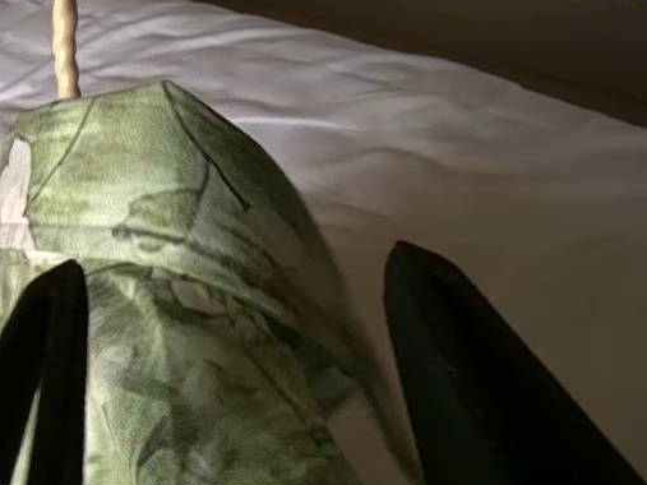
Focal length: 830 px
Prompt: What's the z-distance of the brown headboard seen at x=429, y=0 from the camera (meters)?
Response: 1.455 m

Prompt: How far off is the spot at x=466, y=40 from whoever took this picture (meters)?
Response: 1.472 m

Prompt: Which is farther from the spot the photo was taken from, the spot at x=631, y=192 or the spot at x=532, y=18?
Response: the spot at x=532, y=18

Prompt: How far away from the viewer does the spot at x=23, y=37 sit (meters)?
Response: 0.787 m

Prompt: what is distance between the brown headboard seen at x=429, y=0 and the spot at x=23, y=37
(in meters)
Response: 0.832 m

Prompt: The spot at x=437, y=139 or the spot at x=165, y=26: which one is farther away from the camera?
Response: the spot at x=165, y=26

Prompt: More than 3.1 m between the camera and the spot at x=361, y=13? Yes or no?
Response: no

